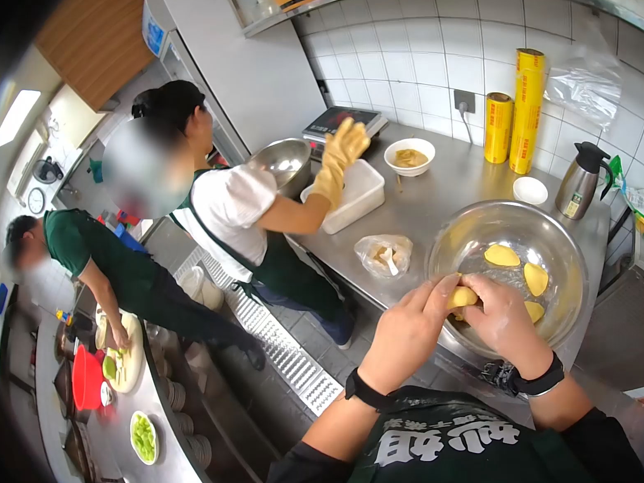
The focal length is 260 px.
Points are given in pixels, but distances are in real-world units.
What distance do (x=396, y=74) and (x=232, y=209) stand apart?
88.6cm

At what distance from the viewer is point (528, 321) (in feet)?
0.645

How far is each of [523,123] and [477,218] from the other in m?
0.381

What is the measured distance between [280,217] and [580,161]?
33.51 inches

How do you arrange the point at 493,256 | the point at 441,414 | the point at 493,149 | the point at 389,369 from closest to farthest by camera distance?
the point at 389,369, the point at 441,414, the point at 493,256, the point at 493,149

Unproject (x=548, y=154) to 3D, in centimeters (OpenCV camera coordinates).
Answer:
(76.6, -31.5, 58.2)

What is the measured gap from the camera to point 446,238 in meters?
0.556

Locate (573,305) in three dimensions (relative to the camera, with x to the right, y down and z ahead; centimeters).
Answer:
(54.7, 14.6, 33.9)

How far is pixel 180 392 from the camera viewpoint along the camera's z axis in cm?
105.6

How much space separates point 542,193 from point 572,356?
0.494 meters

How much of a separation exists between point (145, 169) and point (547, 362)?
843 mm

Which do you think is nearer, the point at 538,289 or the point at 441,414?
the point at 441,414

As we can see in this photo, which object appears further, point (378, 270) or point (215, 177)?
point (378, 270)

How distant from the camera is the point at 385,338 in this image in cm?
26.2

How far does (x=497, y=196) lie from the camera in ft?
2.709

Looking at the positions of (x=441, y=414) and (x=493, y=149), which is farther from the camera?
(x=493, y=149)

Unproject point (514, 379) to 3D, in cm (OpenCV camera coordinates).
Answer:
(22.8, 17.3, 21.1)

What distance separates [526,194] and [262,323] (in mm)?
1702

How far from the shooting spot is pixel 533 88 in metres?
0.431

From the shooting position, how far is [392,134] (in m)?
1.069

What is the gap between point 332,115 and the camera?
112.8 cm

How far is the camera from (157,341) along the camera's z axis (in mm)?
1394

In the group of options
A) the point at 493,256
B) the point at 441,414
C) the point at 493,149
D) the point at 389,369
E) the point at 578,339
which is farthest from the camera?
the point at 493,149
